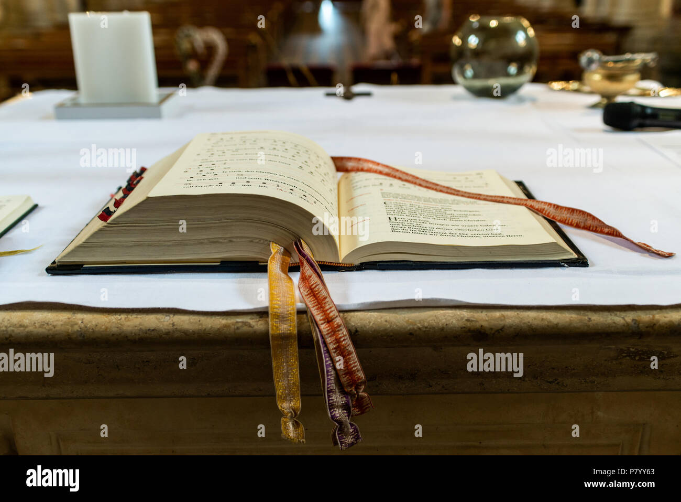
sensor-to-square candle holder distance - 121.2 centimeters
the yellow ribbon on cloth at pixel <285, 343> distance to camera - 62.9 centimeters
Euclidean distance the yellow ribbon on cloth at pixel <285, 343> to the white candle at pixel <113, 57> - 71.0 centimeters
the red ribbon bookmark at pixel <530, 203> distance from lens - 75.9 centimeters
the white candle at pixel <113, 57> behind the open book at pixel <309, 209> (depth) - 54.7 centimeters
